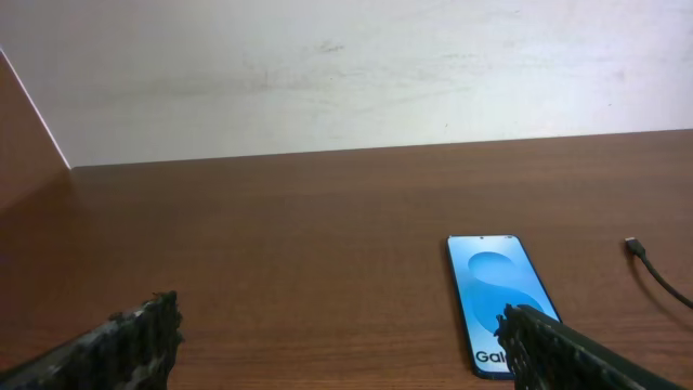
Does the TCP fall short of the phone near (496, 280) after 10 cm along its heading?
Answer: yes
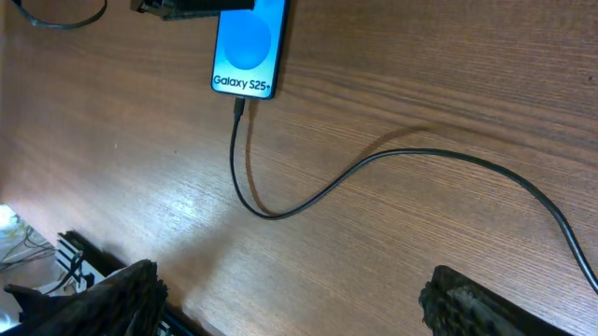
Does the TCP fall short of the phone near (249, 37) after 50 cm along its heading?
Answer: no
